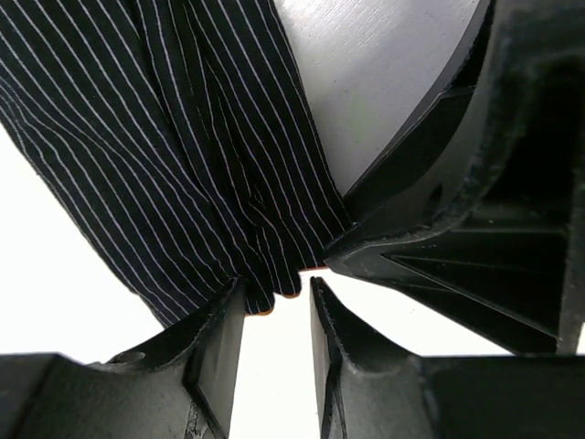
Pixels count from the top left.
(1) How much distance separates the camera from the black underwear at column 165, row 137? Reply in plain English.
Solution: The z-distance from the camera to the black underwear at column 165, row 137 is 120 mm.
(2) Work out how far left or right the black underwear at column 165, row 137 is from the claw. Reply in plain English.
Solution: Lining my fingers up with the black underwear at column 165, row 137 takes a sideways move of 37 mm to the left.
